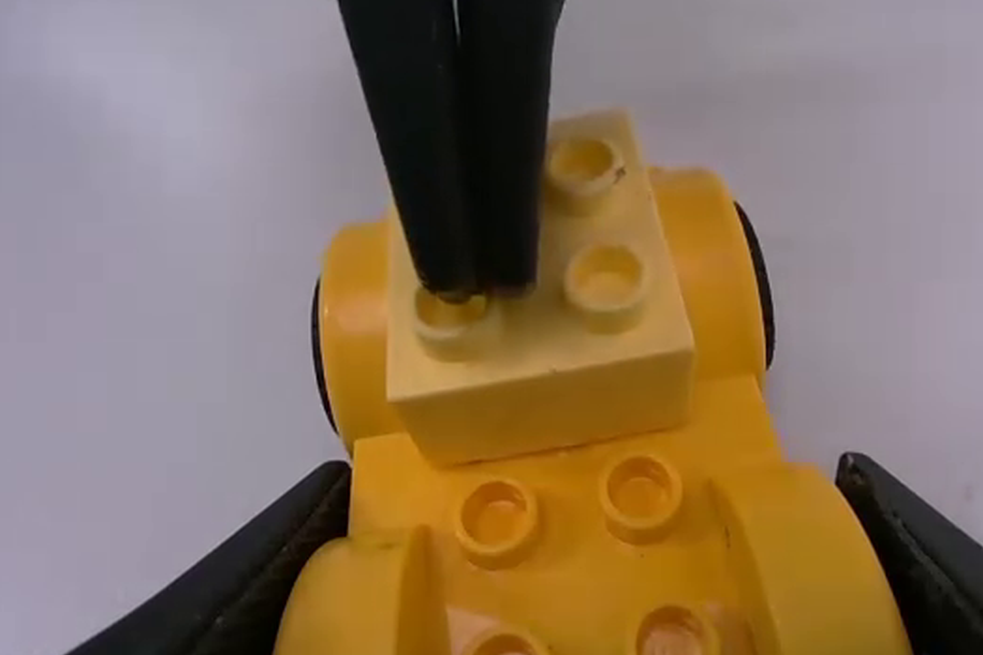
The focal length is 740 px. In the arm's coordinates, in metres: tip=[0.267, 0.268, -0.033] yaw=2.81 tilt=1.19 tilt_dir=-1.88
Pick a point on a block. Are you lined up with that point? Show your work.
Block: pixel (579, 362)
Spot straight below the gripper: (593, 500)
Error right in the picture ≈ 0.000 m
Error up in the picture ≈ 0.002 m
Picture right, in the arm's axes = (cos(yaw), sin(yaw)) = (cos(2.81), sin(2.81)) = (-0.946, 0.326)
Picture up, in the arm's axes = (-sin(yaw), cos(yaw)) = (-0.326, -0.946)
Move = error right · picture right + error up · picture up = 0.000 · (-0.946, 0.326) + 0.002 · (-0.326, -0.946) = (-0.001, -0.002) m
Goal = tip + move = (0.267, 0.268) + (-0.001, -0.002) = (0.266, 0.266) m
Distance to move = √((-0.001)² + (-0.002)²) = 0.002 m
Lined up (within 0.02 m)? 0.002 < 0.02, so yes
